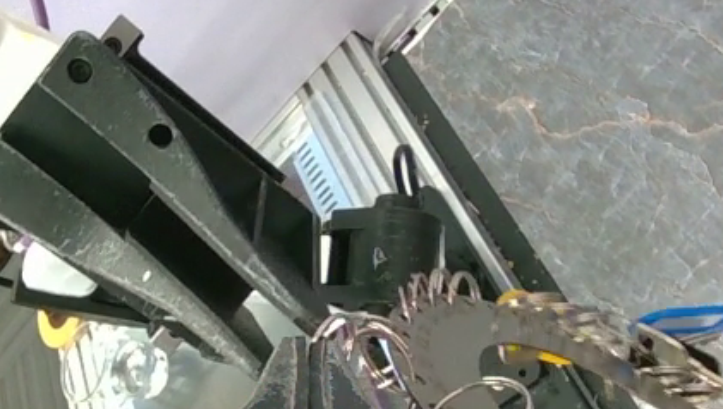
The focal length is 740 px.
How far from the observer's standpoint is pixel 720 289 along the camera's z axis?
1.597 ft

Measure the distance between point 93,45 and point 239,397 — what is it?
0.57 m

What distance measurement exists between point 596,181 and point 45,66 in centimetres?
43.2

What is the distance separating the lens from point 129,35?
0.804 feet

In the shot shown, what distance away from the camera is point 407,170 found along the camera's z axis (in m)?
0.63

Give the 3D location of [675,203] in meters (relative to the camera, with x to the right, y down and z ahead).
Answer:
(0.216, 0.001, 0.523)

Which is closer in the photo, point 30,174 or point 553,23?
point 30,174

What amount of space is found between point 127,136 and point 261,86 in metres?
0.58

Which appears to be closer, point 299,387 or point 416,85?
point 299,387

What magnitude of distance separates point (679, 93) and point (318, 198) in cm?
34.3

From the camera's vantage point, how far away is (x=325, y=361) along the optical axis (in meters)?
0.13

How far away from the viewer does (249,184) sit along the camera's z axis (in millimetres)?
256

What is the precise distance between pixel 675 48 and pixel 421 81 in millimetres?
237

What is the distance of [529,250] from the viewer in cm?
59.7

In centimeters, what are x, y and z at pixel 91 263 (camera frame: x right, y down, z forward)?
(-8.1, 1.8, 21.6)

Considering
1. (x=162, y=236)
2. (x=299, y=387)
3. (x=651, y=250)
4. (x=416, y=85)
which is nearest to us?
(x=299, y=387)

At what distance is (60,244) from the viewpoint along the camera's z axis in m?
0.22

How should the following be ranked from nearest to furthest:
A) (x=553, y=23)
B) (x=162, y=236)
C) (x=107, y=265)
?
1. (x=107, y=265)
2. (x=162, y=236)
3. (x=553, y=23)

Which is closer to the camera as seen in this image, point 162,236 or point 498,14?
point 162,236

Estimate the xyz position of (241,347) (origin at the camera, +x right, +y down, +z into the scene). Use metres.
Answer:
(-0.033, 0.039, 0.197)

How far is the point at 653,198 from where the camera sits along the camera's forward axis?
1.750ft

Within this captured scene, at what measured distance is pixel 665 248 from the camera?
0.52m
